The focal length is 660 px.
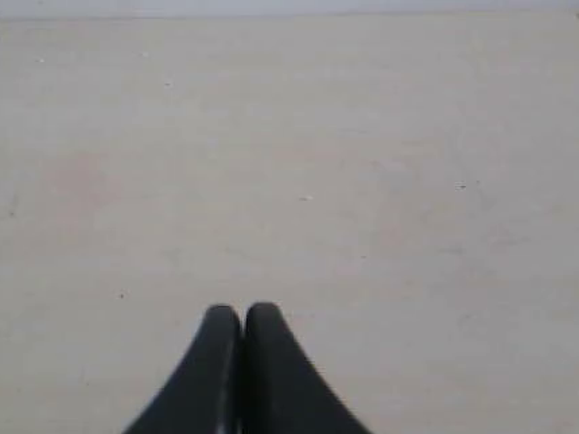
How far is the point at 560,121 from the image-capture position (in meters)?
0.488

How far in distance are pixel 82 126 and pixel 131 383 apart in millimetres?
232

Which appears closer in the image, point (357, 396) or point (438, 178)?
point (357, 396)

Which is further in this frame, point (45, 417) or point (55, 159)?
point (55, 159)

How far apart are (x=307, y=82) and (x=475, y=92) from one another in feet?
0.426

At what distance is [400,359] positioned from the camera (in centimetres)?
31.7

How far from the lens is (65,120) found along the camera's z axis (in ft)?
1.560

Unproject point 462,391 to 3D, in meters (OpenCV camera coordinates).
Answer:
(0.076, 0.076, 0.305)

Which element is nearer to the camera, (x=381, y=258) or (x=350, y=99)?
(x=381, y=258)

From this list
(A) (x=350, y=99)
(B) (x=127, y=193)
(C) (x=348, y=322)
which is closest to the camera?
(C) (x=348, y=322)

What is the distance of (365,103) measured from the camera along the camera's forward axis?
19.82 inches

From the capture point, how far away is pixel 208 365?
9.3 centimetres

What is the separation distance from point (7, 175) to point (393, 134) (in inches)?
10.35

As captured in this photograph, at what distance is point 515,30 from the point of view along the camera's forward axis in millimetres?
613

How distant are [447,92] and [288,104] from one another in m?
0.125

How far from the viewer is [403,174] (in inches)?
17.06

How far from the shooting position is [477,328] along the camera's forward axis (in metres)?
0.334

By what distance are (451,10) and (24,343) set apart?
0.500 m

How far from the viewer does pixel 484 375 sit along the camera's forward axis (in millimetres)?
312

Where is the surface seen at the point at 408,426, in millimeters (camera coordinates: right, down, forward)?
(50, 87, 290)

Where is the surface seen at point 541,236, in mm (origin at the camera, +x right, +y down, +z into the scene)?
(141, 10, 387)

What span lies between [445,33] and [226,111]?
23.9cm

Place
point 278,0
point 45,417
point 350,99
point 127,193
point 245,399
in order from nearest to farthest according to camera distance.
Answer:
point 245,399, point 45,417, point 127,193, point 350,99, point 278,0
